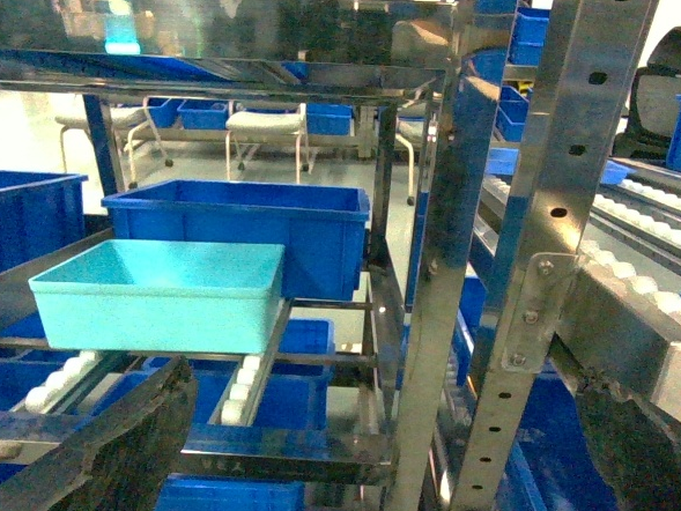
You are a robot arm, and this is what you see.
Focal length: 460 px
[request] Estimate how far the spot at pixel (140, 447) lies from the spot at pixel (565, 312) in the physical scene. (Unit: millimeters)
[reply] 377 mm or so.
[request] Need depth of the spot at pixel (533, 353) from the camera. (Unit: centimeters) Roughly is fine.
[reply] That's 40 cm.
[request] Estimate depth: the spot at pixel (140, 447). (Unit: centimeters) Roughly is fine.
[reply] The spot at pixel (140, 447) sits about 8 cm away.
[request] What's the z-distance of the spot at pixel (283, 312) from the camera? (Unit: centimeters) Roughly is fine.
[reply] Estimated at 81 cm.
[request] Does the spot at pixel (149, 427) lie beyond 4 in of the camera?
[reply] No
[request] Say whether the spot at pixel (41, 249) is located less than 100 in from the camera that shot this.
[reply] Yes
